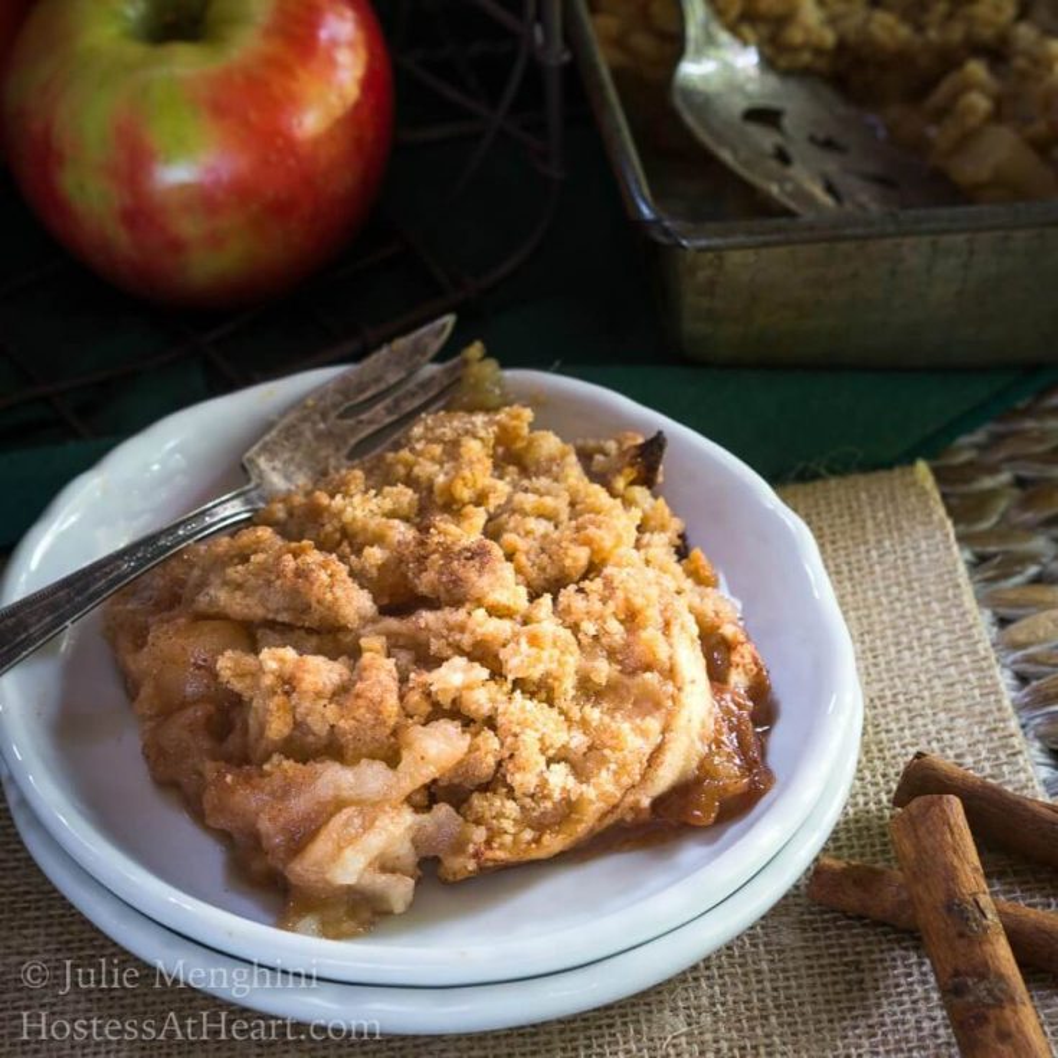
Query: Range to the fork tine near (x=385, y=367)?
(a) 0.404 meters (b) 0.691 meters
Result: (a) 0.404 meters
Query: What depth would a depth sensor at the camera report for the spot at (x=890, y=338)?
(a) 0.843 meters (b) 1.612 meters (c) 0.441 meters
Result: (c) 0.441 meters
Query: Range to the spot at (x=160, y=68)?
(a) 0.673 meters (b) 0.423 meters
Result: (b) 0.423 meters
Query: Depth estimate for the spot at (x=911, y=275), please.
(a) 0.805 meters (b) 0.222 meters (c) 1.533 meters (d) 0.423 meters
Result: (d) 0.423 meters
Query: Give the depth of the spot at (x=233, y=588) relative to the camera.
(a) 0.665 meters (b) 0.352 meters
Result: (b) 0.352 meters
